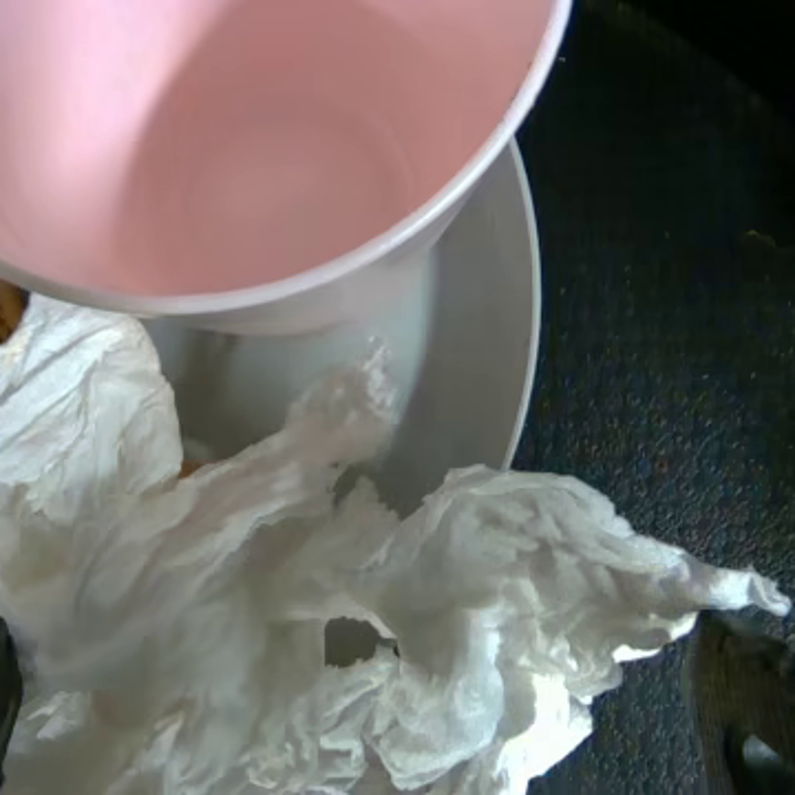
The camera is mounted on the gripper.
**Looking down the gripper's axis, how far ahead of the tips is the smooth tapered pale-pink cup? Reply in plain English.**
8.1 centimetres forward.

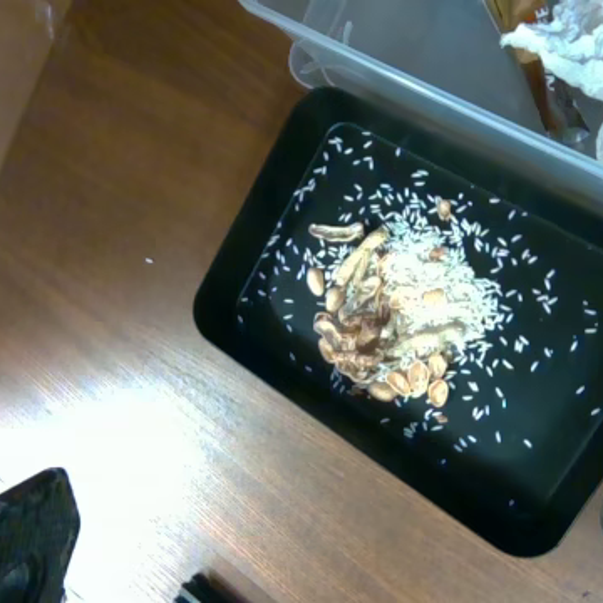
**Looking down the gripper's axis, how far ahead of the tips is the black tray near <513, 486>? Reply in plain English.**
18.4 centimetres forward.

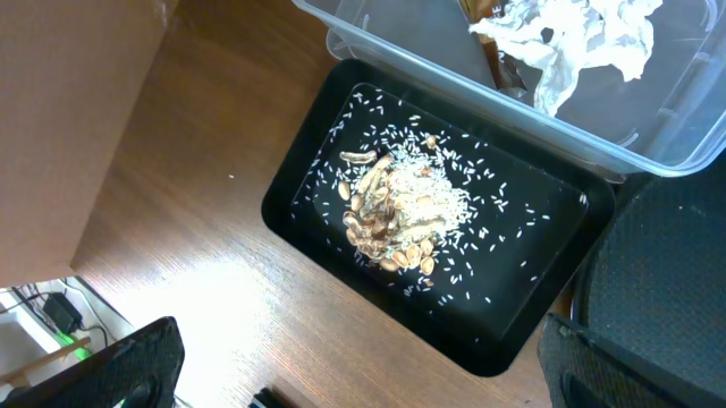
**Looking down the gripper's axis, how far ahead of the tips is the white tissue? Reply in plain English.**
23.9 centimetres forward.

